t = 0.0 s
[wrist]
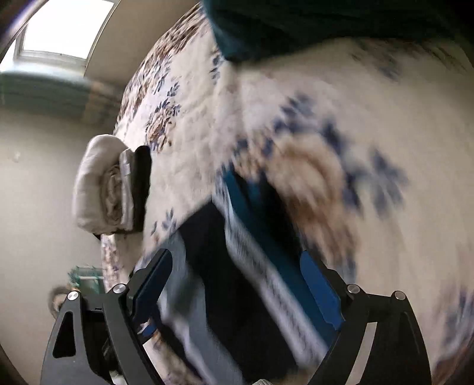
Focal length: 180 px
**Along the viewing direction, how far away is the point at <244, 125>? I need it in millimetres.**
237mm

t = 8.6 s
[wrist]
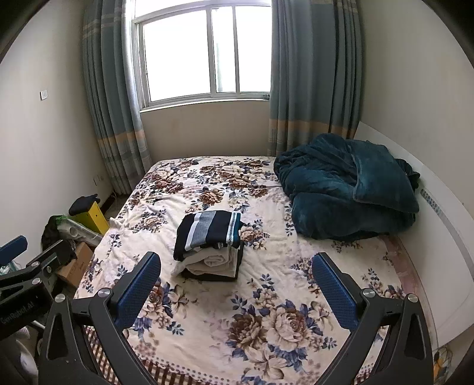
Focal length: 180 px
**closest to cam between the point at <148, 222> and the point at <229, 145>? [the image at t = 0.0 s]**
the point at <229, 145>

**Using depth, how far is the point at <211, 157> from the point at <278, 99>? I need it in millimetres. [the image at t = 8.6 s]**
815mm

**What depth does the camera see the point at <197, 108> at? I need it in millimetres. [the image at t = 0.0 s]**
312mm

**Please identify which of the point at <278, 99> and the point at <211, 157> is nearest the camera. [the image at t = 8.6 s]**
the point at <278, 99>

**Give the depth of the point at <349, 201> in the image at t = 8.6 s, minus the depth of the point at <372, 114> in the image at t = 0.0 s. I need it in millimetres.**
626mm

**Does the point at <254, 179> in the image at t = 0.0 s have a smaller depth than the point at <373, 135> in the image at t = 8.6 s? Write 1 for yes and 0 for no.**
1

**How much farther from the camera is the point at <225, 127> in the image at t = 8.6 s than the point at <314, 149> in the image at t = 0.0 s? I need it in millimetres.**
1469mm

